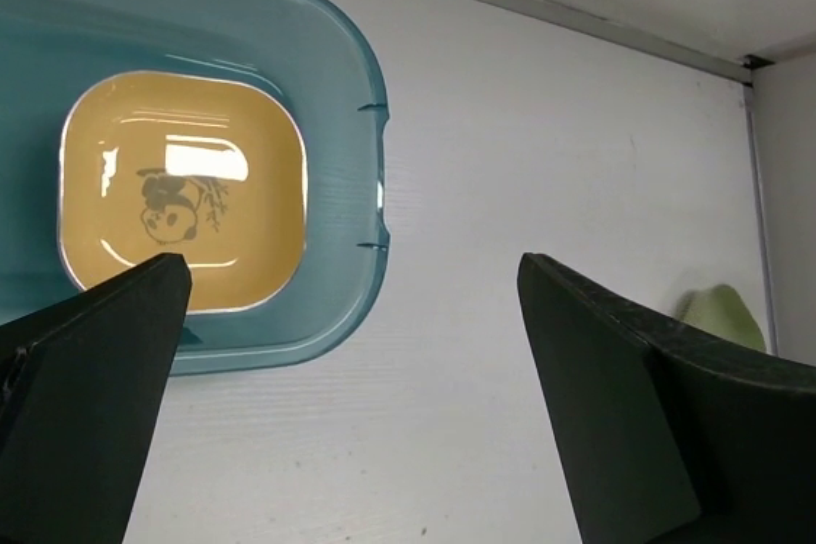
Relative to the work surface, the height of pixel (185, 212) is 5 cm.
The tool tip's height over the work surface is 29 cm.
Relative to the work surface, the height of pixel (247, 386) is 0 cm.
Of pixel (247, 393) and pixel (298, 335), pixel (298, 335) is higher.
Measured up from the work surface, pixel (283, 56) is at 6 cm.
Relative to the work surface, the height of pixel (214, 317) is 7 cm.
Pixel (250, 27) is 5 cm above the work surface.
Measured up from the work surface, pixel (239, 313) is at 7 cm.
